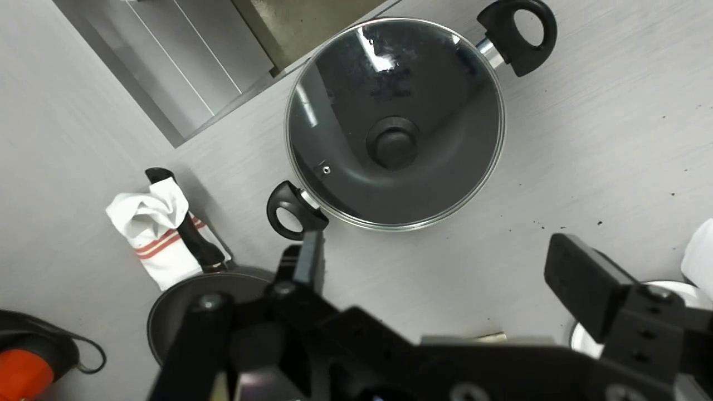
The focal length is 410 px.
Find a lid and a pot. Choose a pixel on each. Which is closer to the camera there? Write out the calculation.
Lid: pixel (345, 117), depth ≈ 47.1 cm
Pot: pixel (521, 41), depth ≈ 40.7 cm
Depths: 40.7 < 47.1
Answer: pot
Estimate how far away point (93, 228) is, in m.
0.678
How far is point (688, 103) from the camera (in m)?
0.536
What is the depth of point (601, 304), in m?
0.123
